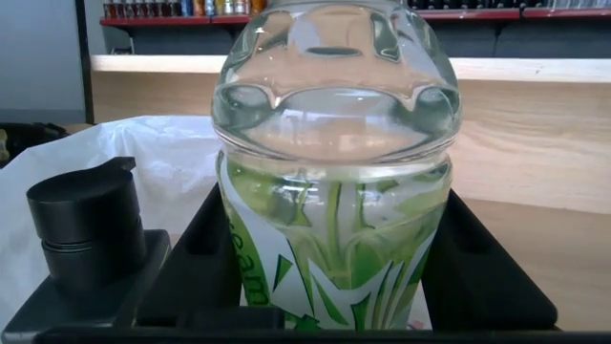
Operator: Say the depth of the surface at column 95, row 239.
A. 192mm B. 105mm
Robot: B
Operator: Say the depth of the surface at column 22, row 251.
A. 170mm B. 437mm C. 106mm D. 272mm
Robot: A
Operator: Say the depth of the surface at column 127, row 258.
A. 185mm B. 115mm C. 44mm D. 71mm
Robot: B
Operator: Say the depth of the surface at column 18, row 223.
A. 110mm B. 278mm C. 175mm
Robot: C
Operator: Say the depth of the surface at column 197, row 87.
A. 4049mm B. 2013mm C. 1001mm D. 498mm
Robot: D
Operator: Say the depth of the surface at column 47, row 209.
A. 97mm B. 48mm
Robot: A
